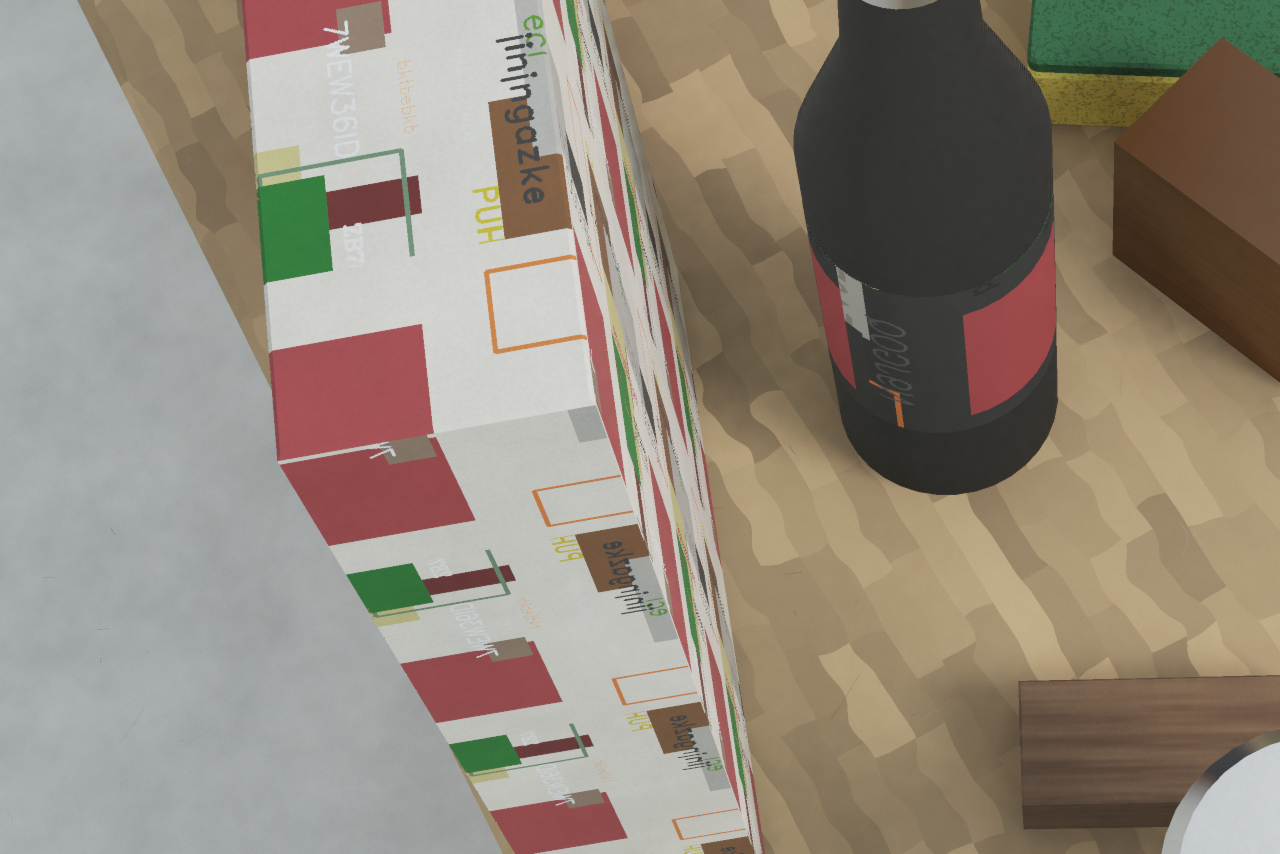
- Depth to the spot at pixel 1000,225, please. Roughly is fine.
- 0.7 m or so.
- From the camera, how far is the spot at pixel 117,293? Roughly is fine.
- The camera is 1.6 m from the spot at pixel 117,293.
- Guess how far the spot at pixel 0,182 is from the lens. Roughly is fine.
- It's about 1.6 m away.
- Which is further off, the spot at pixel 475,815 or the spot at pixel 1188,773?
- the spot at pixel 475,815
